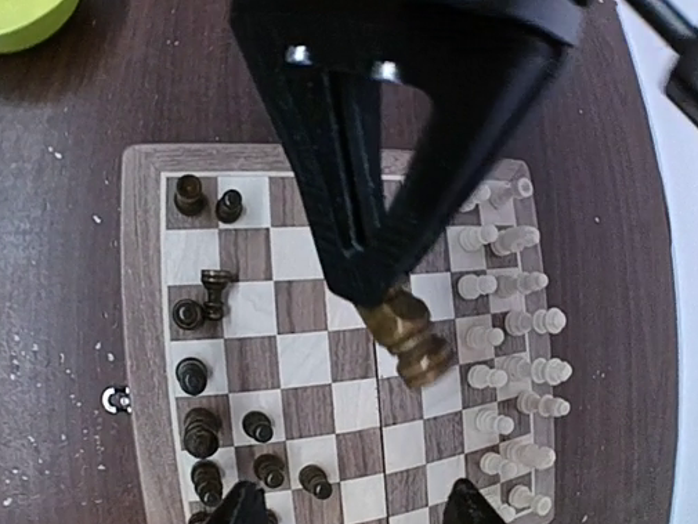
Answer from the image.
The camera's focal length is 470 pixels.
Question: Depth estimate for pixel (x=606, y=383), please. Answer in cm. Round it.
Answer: 38

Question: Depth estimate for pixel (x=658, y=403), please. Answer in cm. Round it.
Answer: 40

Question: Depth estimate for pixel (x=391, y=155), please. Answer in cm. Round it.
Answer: 30

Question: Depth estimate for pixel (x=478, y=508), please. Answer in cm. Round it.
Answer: 8

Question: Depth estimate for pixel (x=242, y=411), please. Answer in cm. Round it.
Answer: 25

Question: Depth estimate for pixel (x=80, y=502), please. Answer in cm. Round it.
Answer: 23

